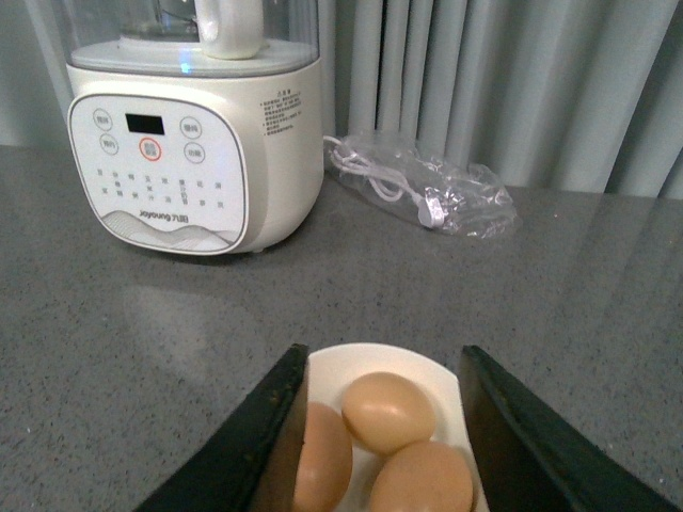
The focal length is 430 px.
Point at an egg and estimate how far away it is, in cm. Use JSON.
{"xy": [387, 413], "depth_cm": 21.3}
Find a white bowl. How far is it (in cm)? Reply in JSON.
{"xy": [337, 365], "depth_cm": 24.0}
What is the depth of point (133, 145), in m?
0.33
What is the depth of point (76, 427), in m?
0.25
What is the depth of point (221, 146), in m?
0.31
